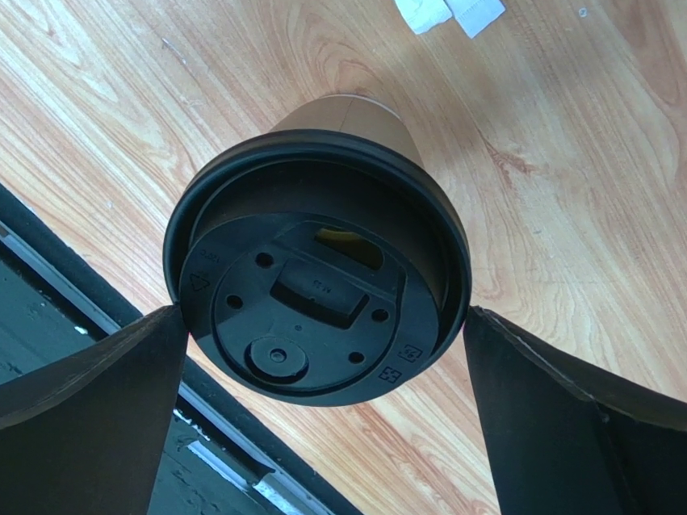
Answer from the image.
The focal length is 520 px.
(1) From where this photo was taken, how far away is the spot at (268, 142), in millimeters?
Solution: 129
(2) From where this photo was taken, how far away is the spot at (77, 378), in millimeters?
Solution: 90
(3) checking depth order, the spot at (131, 36) or the takeout coffee at (320, 289) nearer the camera?
Solution: takeout coffee at (320, 289)
(4) How far back from the lens is the spot at (295, 306), in millimeters?
Solution: 137
(5) How far is the spot at (472, 232) from where the picture was taken, in millimeters?
Solution: 240
(6) Checking: how far is the spot at (183, 337) from my camera right now, in millimeters?
Solution: 146
(7) Measure the straight-line distance from the spot at (183, 337) to the takeout coffee at (320, 289). Use millimeters.
Solution: 43
(8) Could you check if the spot at (476, 184) is closer to the camera than 100 mm? Reply YES or NO.
Solution: NO
